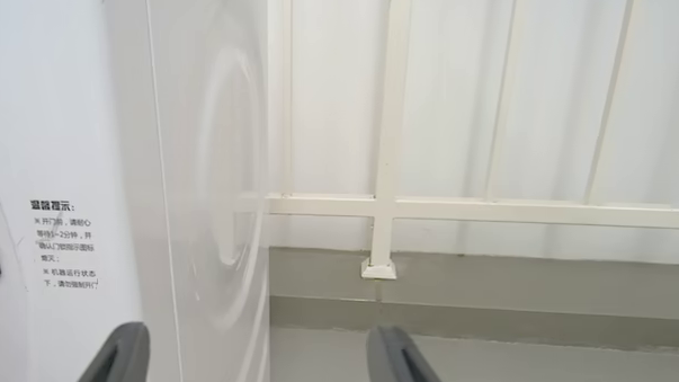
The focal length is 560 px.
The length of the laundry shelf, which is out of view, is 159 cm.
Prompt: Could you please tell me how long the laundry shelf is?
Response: It is 159 cm long.

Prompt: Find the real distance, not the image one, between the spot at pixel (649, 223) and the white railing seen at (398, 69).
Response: 2.0 ft.

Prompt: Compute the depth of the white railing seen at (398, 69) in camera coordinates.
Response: 3.9 ft.

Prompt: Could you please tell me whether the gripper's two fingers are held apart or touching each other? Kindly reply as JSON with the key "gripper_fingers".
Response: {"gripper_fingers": "apart"}

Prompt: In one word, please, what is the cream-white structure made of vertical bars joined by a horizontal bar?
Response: Railing

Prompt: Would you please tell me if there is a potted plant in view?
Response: No, there is no potted plant in view.

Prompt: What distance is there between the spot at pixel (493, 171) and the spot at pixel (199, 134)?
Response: 3.3 ft.

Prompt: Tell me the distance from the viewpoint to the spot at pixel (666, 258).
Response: 4.6 ft.

